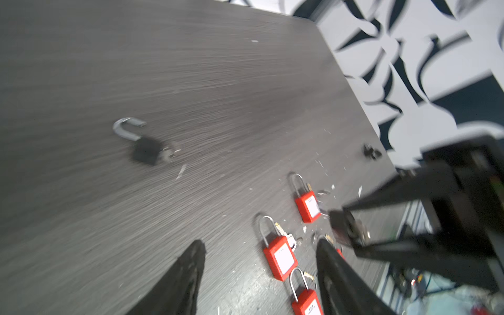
On which side should I place a label so it sits over the small grey padlock located at (149,148), left or right?
Left
Would the right arm have the shorter reach to the small grey padlock located at (149,148), if arms stood at the photo's left and right edges?
No
Suppose a grasp at the current spot misses the shackle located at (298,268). Seen from the camera, which side of the empty grasp is the shackle on, right or left?
Right
If this picture were rotated 90 degrees counterclockwise, which of the red padlock located at (279,254) or the small grey padlock located at (149,148) would be further left?
The small grey padlock
